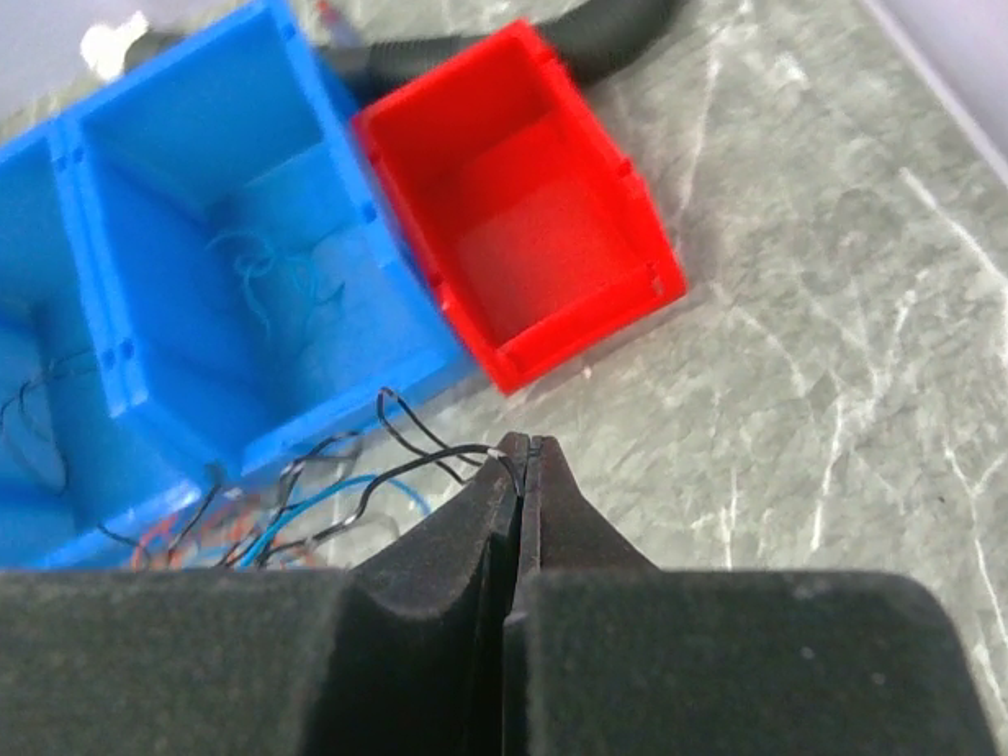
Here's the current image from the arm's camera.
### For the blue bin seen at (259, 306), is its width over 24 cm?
no

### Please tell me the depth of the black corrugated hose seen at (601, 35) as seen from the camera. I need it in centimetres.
That's 45.0 cm.

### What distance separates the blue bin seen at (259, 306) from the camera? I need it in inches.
The depth is 18.8 in.

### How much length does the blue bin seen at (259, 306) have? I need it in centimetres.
I'd say 24.4 cm.

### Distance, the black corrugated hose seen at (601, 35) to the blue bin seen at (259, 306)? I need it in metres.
It's about 0.287 m.

